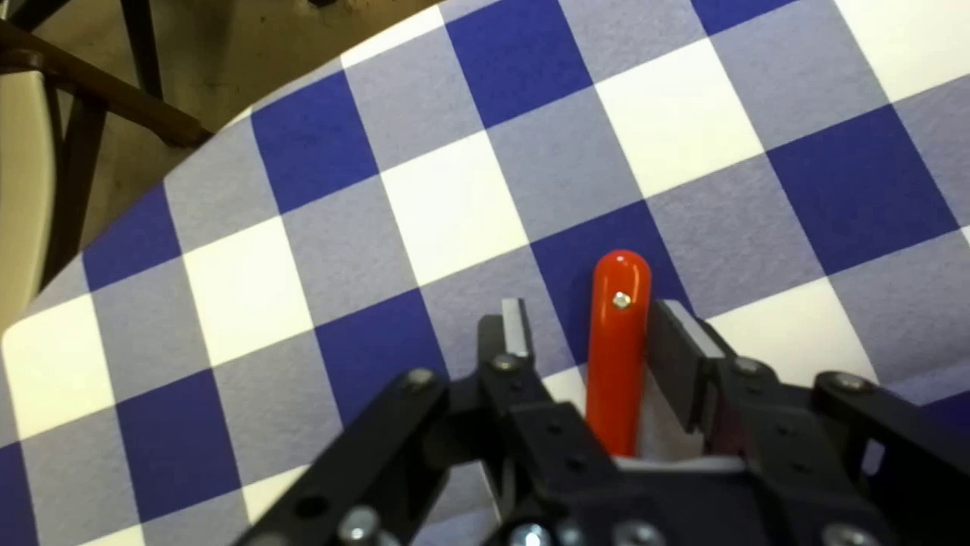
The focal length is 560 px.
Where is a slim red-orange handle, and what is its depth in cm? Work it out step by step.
Location: (621, 277)
Edges: (589, 350), (642, 354)
Size in the image = √((642 − 589)² + (354 − 350)²) = 53 px
Physical size ≈ 1.6 cm
Distance from the camera = focal length × physical size / size in the image = 560 × 1.6 / 53 = 16.9 cm
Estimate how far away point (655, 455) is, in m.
0.172
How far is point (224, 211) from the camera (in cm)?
21.0
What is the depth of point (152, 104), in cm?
78.7
